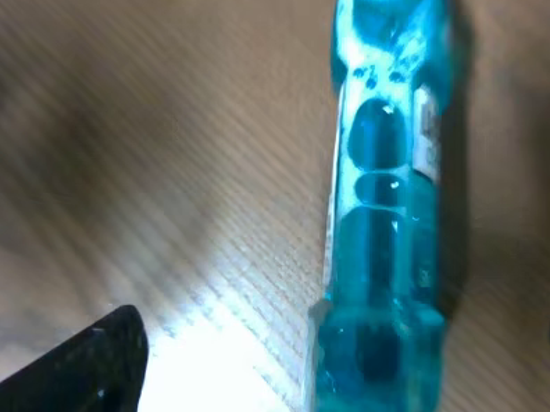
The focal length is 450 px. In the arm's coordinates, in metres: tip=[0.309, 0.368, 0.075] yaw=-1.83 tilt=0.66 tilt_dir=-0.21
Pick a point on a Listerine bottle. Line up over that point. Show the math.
Listerine bottle: pixel (377, 321)
Where the gripper would land: (337, 336)
Gap right in the picture ≈ 0.008 m
Gap up in the picture ≈ 0.003 m
Picture right, in the arm's axes = (cos(yaw), sin(yaw)) = (cos(-1.83), sin(-1.83)) = (-0.256, -0.967)
Picture up, in the arm's axes = (-sin(yaw), cos(yaw)) = (0.967, -0.256)
Move = gap right · picture right + gap up · picture up = 0.008 · (-0.256, -0.967) + 0.003 · (0.967, -0.256) = (0.001, -0.009) m
New position = tip + move = (0.309, 0.368) + (0.001, -0.009) = (0.310, 0.359) m
Distance to move = √(0.001² + (-0.009)²) = 0.009 m
Lined up before the move (within 0.02 m)? 0.009 < 0.02, so yes
